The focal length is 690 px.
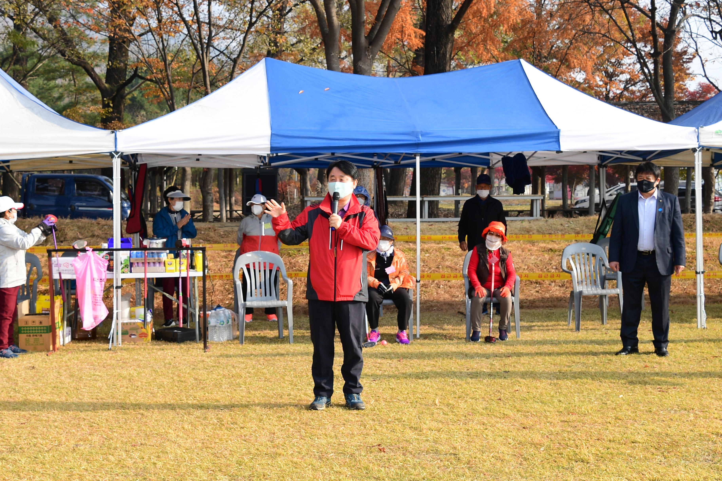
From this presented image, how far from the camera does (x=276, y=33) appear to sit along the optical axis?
19.8m

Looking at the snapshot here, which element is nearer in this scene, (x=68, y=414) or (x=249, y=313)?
(x=68, y=414)

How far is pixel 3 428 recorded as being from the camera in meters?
4.55

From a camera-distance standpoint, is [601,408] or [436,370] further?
[436,370]

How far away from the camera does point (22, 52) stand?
69.6 feet

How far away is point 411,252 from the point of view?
13195 millimetres

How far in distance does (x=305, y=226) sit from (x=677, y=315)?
6501 millimetres

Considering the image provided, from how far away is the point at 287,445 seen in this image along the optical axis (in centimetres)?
414

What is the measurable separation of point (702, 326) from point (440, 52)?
10.1 m

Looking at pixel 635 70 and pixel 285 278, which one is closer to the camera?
pixel 285 278

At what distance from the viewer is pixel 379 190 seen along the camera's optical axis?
393 inches

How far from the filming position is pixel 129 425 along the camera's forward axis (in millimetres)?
4613

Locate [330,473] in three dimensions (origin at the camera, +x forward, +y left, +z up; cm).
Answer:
(366, 16, -123)

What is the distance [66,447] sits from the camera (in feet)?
13.6

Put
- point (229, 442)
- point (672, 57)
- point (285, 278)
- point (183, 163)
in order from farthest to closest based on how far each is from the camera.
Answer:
1. point (672, 57)
2. point (183, 163)
3. point (285, 278)
4. point (229, 442)

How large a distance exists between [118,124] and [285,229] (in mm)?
16697

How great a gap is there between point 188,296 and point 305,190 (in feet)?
45.9

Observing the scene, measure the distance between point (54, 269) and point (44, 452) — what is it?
4.00m

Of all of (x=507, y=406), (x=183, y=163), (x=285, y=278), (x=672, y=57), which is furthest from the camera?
(x=672, y=57)

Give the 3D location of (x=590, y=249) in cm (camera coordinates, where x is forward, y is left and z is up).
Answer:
(876, -290, -11)

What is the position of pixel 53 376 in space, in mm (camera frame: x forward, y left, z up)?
(6145, 2716, -1205)

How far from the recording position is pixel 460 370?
6227mm

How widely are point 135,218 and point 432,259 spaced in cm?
600
